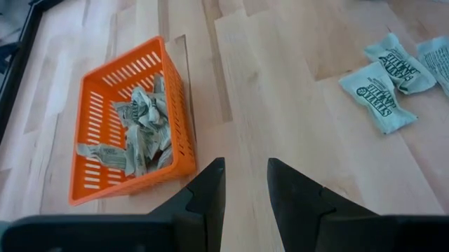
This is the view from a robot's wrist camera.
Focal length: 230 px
- TCP vertical move in camera frame for the long packet near (368,84): Up.
- the long packet near (368,84) sideways distance from gripper: Right: 4.4 inches.
- the long packet near (368,84) ahead of fingertips along the gripper's axis: 3.9 inches.
